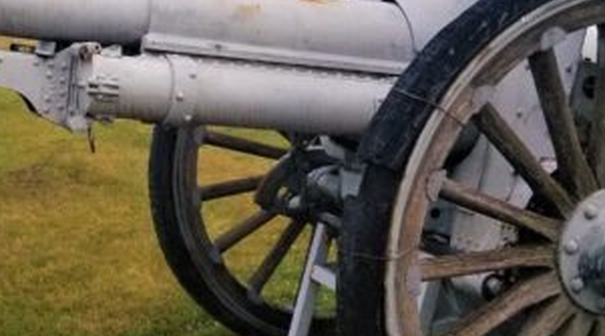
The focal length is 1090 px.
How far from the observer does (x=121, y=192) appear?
887 cm

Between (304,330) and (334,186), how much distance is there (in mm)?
787

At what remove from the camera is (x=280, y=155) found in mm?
5044

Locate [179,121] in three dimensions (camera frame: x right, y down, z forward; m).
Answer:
(-0.38, -0.14, 3.36)

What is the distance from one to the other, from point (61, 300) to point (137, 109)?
3.05m

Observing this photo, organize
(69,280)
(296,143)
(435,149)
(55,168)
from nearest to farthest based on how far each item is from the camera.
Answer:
(435,149), (296,143), (69,280), (55,168)

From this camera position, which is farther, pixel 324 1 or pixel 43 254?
pixel 43 254

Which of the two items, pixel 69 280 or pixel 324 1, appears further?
pixel 69 280

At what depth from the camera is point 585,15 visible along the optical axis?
3098mm

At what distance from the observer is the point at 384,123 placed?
287cm

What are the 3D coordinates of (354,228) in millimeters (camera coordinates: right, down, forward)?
(132, 155, 2860)

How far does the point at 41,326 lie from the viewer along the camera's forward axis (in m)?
5.58

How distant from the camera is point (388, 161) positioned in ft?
9.30

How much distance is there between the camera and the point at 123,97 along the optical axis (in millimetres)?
3238

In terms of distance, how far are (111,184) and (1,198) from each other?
966mm

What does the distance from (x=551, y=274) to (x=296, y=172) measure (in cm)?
139

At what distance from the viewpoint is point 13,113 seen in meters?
13.7

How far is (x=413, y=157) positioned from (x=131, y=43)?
108cm

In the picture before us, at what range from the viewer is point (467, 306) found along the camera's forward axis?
12.8 ft

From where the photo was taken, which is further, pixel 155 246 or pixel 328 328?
pixel 155 246

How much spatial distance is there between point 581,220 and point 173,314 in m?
2.95

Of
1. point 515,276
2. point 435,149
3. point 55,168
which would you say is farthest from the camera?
point 55,168

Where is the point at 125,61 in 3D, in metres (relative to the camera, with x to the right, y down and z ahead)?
(-0.54, -0.32, 3.26)
